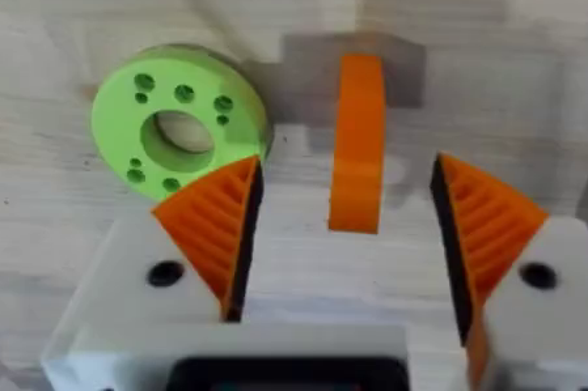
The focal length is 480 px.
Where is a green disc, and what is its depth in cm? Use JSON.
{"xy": [172, 79], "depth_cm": 22.7}
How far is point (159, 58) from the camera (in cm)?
22.5
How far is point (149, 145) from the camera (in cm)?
25.3
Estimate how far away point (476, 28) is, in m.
0.231
